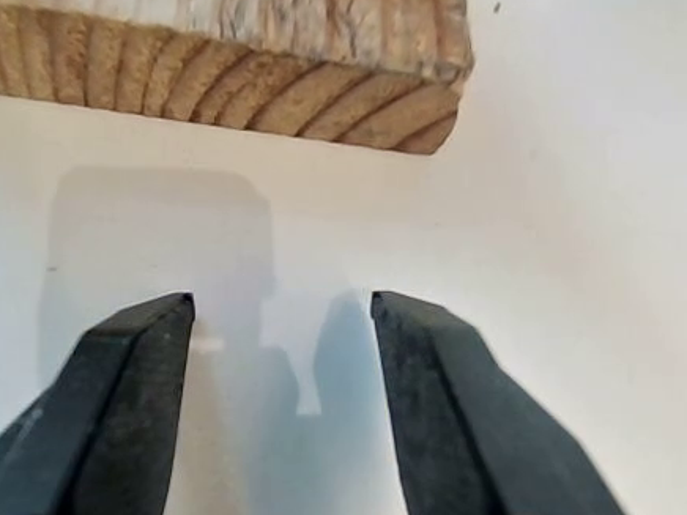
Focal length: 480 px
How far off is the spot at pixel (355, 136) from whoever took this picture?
12.8 cm
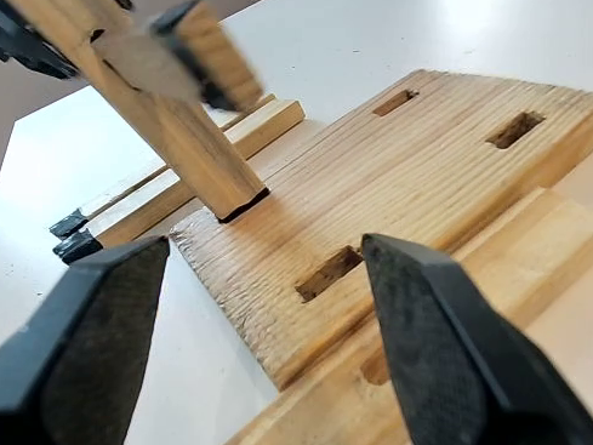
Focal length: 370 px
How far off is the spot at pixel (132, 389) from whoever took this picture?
7.7 cm
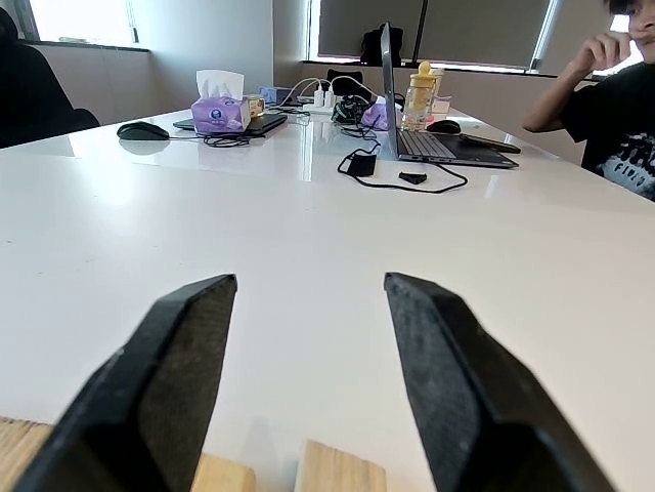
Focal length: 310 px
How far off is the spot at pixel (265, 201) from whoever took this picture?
41.5 cm
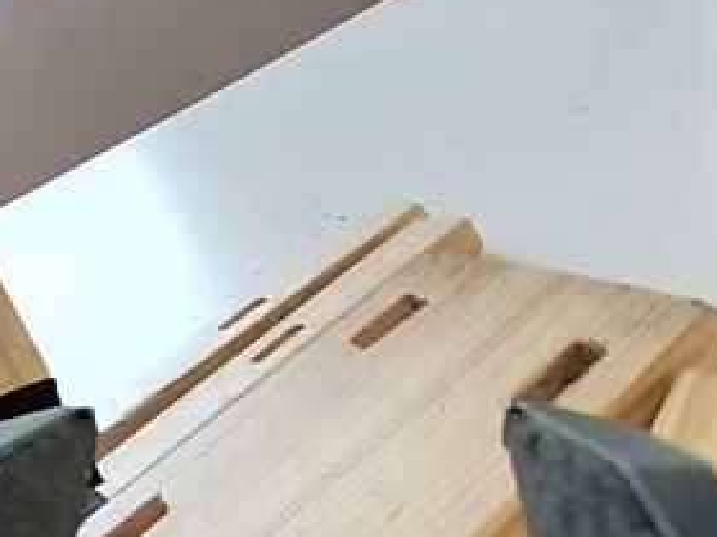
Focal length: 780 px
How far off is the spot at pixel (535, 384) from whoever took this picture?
23.4 cm
